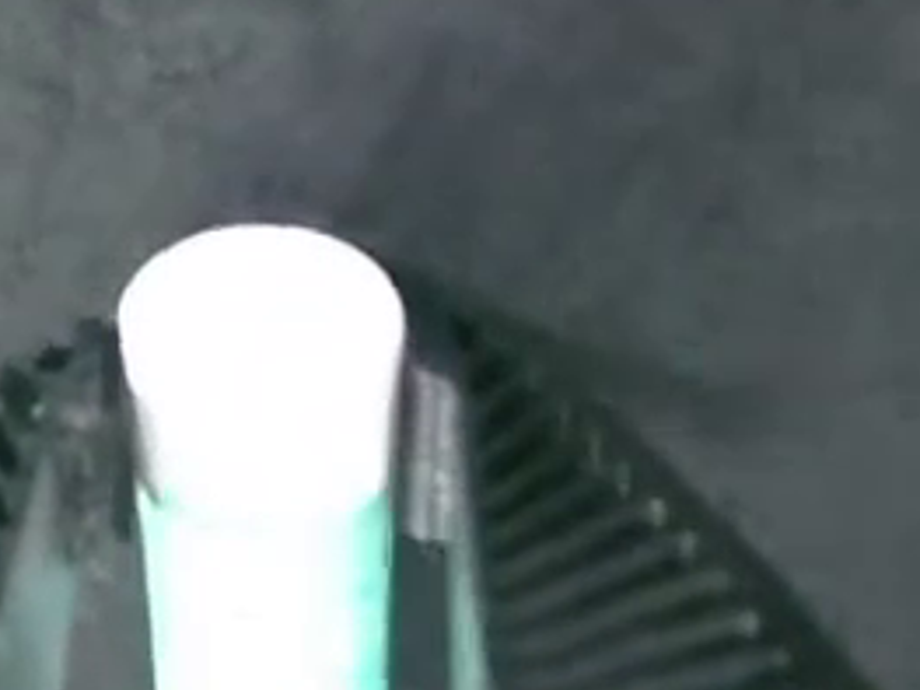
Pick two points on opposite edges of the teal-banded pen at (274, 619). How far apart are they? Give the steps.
Actual size: about 2.1 cm
Opposite edges: (148, 619), (390, 619)
Size in pixels = 390 - 148 = 242 px
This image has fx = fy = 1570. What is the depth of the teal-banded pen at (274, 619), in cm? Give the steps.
Distance = focal length * actual size / size in pixels = 1570 * 2.1 / 242 = 13.6 cm
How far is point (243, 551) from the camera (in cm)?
12.4
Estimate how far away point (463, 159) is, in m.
0.120
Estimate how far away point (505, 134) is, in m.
0.117
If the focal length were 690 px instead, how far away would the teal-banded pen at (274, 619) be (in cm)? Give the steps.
Distance = focal length * actual size / size in pixels = 690 * 2.1 / 242 = 6.0 cm
